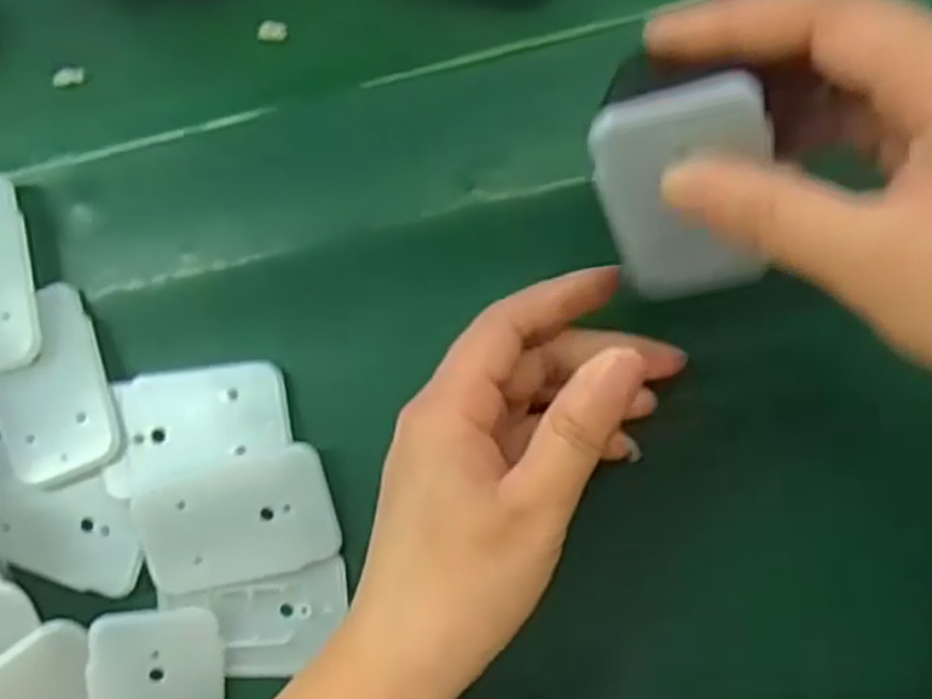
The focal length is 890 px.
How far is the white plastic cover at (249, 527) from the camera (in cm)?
31.2
